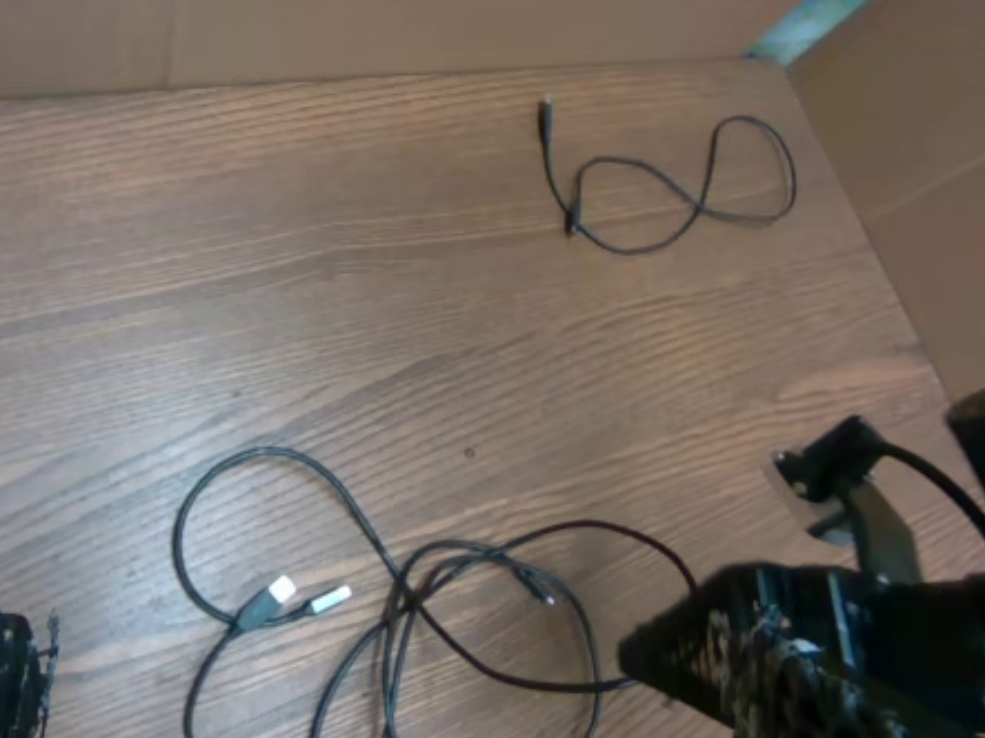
Question: How much does the wrist need to advance for the fingertips to be even with the small plug @ (263, 607)? I need it in inches. Digits only.
Answer: 11.2

Question: Should the jaws be shifted right to match up with the small plug @ (263, 607)?
Answer: no

